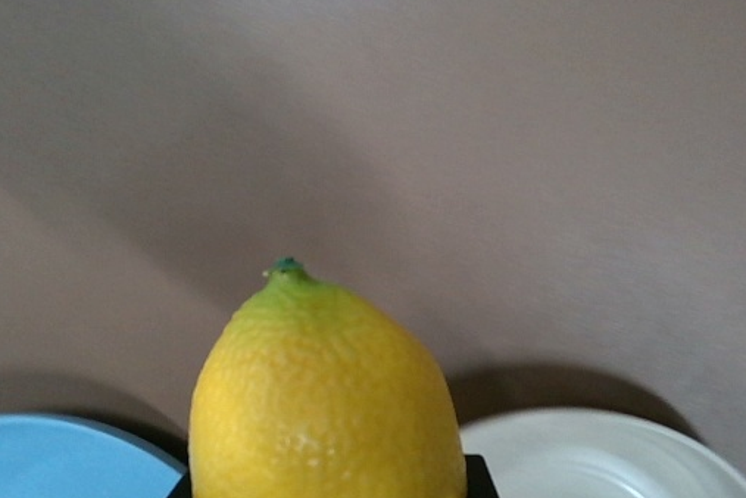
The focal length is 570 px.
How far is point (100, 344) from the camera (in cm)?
26.0
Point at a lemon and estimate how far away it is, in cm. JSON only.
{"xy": [330, 464], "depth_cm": 10.6}
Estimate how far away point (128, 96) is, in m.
0.229
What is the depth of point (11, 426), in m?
0.256
